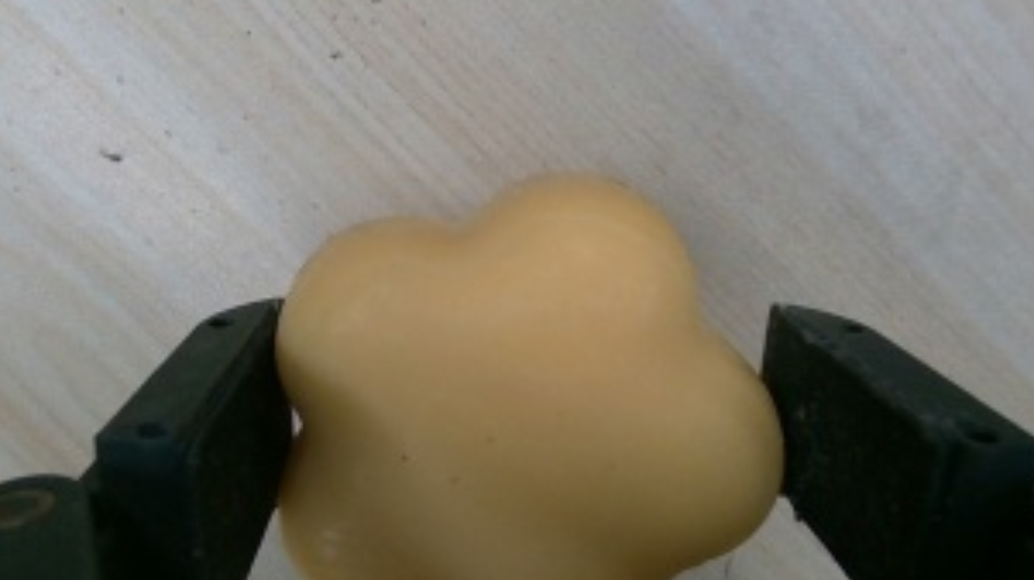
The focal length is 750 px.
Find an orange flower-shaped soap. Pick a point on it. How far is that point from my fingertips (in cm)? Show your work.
Where the fingertips would meet: at (518, 348), depth ≈ 11.2 cm
Orange flower-shaped soap: at (537, 447), depth ≈ 7.5 cm
Forward = object depth − fingertip depth = 7.5 − 11.2 = -3.7 cm
Right of the fingertips ≈ -0.1 cm
Down from the fingertips ≈ 0.8 cm
Total distance = √(forward² + right² + down²) = √((-3.7)² + (-0.1)² + 0.8²) = 3.8 cm
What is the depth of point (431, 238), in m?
0.08
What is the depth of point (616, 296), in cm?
7.4
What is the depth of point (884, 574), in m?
0.07
